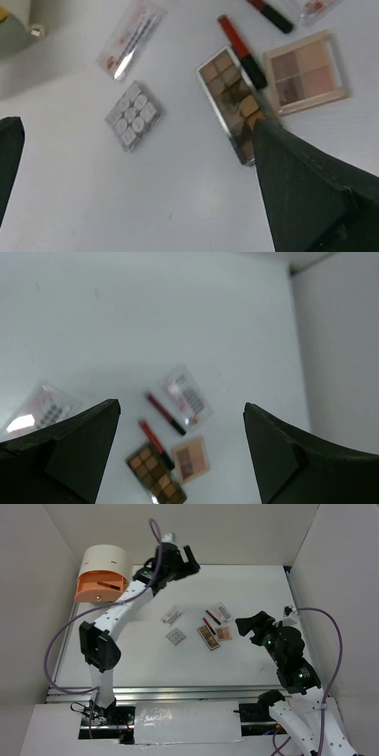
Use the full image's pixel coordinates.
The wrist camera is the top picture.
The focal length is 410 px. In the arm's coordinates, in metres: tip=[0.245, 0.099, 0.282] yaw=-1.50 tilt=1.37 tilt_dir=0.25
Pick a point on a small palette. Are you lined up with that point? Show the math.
Small palette: at (305, 72)
Spot straight below the gripper: (360, 203)
Error right in the picture ≈ -0.024 m
Error up in the picture ≈ 0.123 m
Picture right, in the arm's axes = (cos(yaw), sin(yaw)) = (cos(-1.50), sin(-1.50)) = (0.071, -0.997)
Picture up, in the arm's axes = (-sin(yaw), cos(yaw)) = (0.997, 0.071)
Move = error right · picture right + error up · picture up = -0.024 · (0.071, -0.997) + 0.123 · (0.997, 0.071) = (0.121, 0.033) m
Goal = tip + move = (0.245, 0.099) + (0.121, 0.033) = (0.366, 0.132) m
Length of the move = √(0.121² + 0.033²) = 0.125 m
Lined up (within 0.02 m)? 0.125 ≥ 0.02, so no
